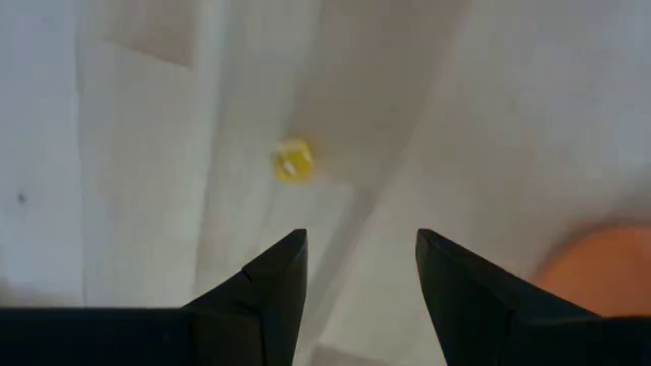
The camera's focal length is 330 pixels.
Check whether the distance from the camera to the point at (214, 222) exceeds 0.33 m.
no
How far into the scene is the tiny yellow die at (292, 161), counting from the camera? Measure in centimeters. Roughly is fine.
The tiny yellow die at (292, 161) appears at a camera distance of 15 cm.
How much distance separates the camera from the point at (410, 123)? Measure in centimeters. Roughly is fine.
Seen from the camera, the point at (410, 123) lies at a depth of 14 cm.
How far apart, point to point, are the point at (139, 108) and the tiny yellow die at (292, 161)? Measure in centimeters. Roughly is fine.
The segment joining the point at (139, 108) and the tiny yellow die at (292, 161) has a length of 7 cm.
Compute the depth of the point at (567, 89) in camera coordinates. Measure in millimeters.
Along the camera's viewing axis, the point at (567, 89) is 130 mm out.
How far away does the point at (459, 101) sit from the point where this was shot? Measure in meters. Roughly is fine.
The distance from the camera to the point at (459, 101) is 0.14 m.
